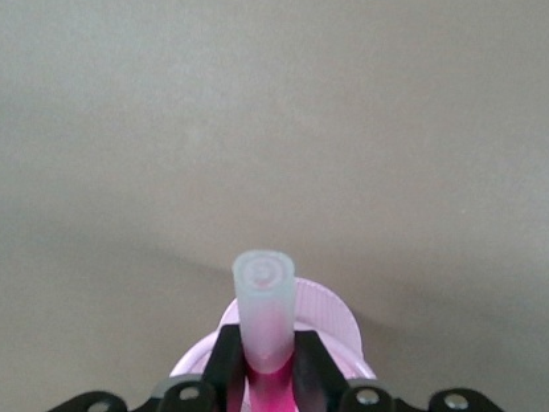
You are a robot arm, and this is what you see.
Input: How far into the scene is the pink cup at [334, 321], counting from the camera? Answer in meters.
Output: 0.26 m
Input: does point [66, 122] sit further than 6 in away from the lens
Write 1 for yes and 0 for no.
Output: 1
